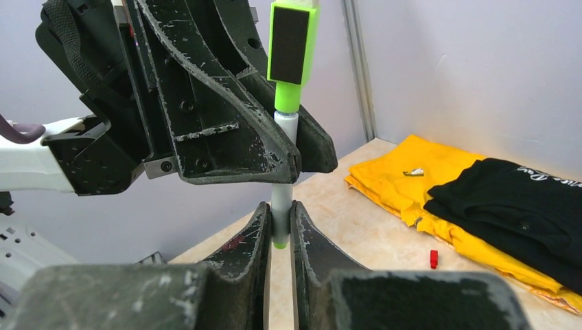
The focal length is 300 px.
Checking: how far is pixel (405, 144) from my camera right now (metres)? 0.822
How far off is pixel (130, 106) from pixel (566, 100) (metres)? 0.678
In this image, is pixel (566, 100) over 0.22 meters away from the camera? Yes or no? yes
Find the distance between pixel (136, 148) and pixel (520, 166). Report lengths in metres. 0.697
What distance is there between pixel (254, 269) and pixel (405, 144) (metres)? 0.825
